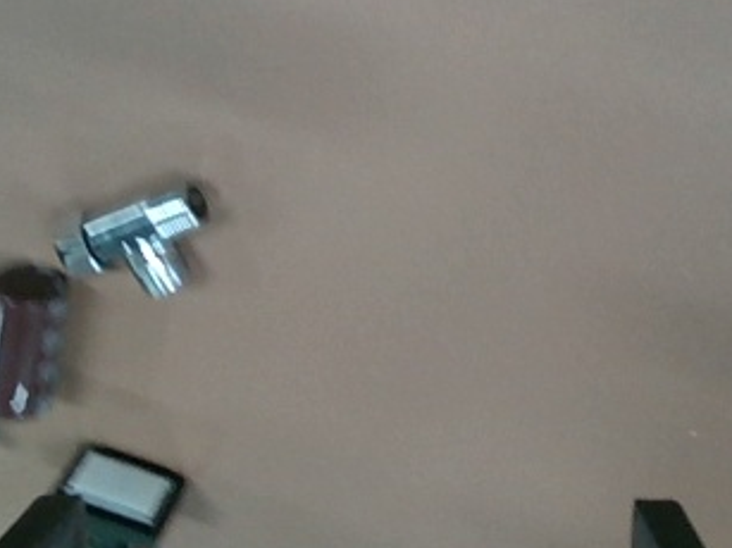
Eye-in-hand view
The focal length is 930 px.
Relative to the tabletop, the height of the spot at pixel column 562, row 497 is 0 inches.
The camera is 13 inches above the tabletop.
